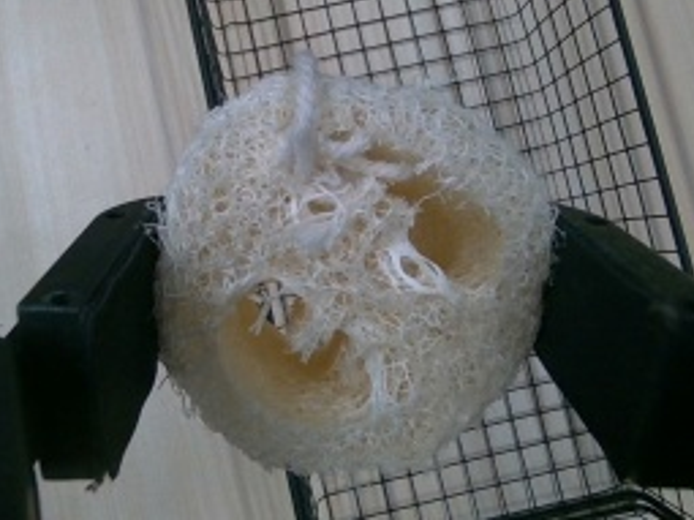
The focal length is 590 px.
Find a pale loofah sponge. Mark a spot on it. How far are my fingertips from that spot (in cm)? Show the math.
Where the fingertips would meet: at (334, 227), depth ≈ 11.2 cm
Pale loofah sponge: at (357, 216), depth ≈ 7.3 cm
Forward = object depth - fingertip depth = 7.3 - 11.2 = -3.9 cm
Right of the fingertips ≈ 0.0 cm
Down from the fingertips ≈ -0.4 cm
Total distance = √(forward² + right² + down²) = √((-3.9)² + 0.0² + (-0.4)²) = 3.9 cm
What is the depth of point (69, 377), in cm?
6.6
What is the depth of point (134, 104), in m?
0.282
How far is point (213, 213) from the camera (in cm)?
7.1
